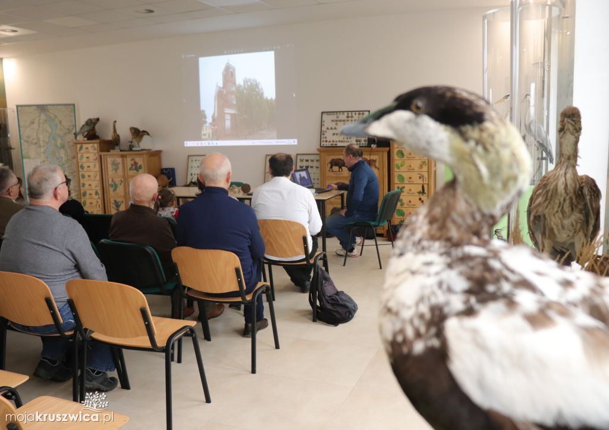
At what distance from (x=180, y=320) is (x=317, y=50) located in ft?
19.5

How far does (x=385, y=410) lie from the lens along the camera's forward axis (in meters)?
2.57

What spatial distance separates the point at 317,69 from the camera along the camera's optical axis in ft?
25.3

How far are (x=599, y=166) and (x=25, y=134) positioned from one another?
1078 cm

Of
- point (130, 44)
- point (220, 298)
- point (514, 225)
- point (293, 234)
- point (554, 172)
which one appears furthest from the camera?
point (130, 44)

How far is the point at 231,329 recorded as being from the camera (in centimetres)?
377

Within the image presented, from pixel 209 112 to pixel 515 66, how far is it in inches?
272

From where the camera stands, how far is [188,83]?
28.6 feet

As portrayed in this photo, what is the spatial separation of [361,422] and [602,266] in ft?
4.81

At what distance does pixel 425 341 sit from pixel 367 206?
16.8 feet

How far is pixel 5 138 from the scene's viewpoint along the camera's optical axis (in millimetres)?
10070

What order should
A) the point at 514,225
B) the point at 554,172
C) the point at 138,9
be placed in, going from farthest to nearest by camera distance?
the point at 138,9 → the point at 514,225 → the point at 554,172

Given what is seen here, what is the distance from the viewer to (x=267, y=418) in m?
2.55

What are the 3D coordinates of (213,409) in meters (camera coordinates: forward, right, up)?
(2.65, -0.48, -1.03)

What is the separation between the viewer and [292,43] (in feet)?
25.6

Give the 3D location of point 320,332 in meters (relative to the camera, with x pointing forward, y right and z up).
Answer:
(3.66, 0.11, -0.86)

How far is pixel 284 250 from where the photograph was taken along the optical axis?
3891 mm

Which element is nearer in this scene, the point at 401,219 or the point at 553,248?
the point at 553,248

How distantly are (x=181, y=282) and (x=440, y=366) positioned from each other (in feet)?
9.06

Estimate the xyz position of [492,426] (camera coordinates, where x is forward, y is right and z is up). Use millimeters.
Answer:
(542, 203, -228)

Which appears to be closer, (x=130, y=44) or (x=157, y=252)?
(x=157, y=252)

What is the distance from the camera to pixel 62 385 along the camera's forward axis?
2.97m

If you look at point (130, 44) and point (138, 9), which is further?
point (130, 44)
